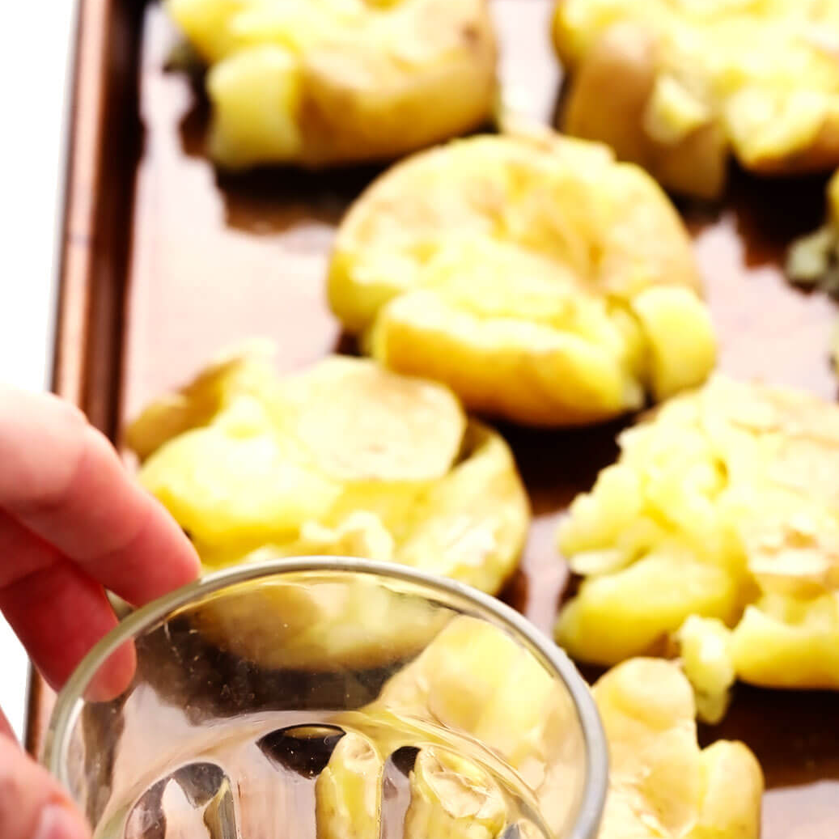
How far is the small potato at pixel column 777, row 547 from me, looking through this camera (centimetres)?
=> 54.6 centimetres.
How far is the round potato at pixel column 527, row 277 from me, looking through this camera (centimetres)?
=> 60.3 centimetres.
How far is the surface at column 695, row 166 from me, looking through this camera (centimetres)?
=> 65.2 centimetres.
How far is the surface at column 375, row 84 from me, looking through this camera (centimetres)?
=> 64.6 centimetres.
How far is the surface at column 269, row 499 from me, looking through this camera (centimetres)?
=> 55.1 centimetres.
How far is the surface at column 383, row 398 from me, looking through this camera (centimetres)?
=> 57.9 centimetres.
